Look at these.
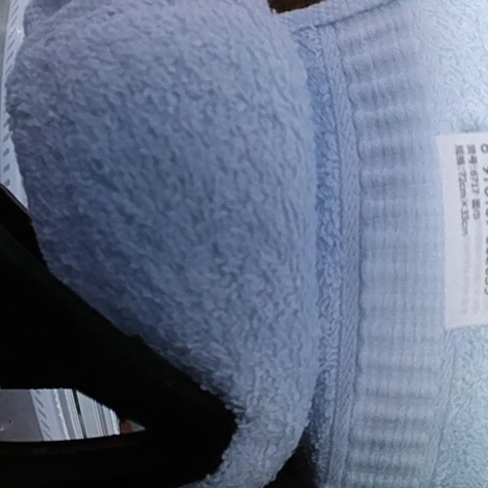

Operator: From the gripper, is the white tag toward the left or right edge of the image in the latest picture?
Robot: Right.
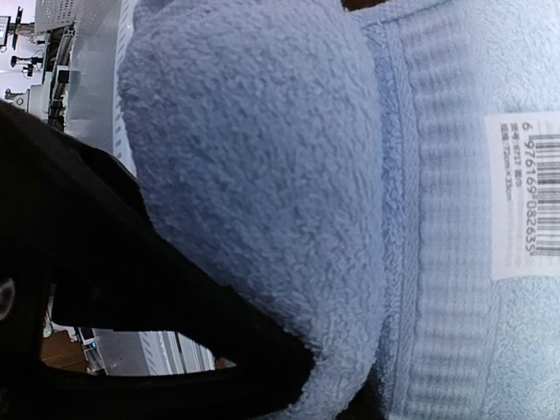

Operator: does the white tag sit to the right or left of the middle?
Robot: Right.
